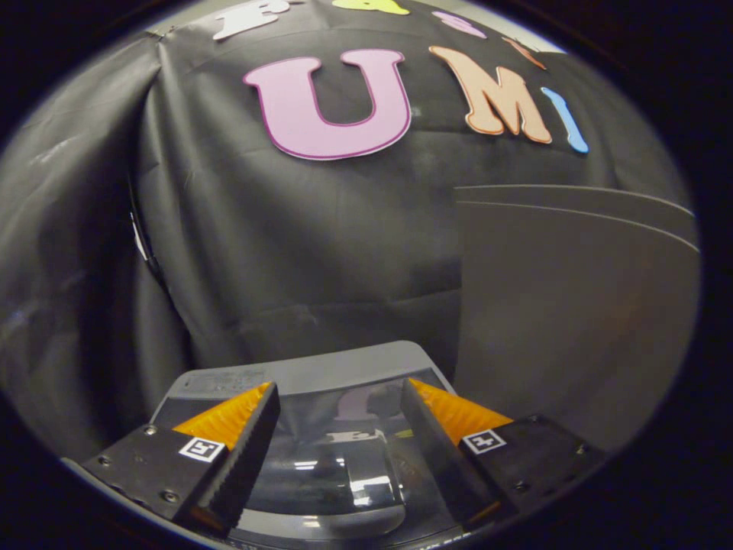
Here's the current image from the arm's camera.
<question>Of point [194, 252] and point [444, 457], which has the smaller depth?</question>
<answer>point [444, 457]</answer>
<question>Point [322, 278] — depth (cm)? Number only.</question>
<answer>46</answer>
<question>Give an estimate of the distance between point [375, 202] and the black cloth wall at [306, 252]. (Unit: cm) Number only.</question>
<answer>16</answer>
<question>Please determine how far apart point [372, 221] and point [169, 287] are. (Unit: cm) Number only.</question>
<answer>41</answer>
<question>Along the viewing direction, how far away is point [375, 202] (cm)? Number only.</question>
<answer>43</answer>
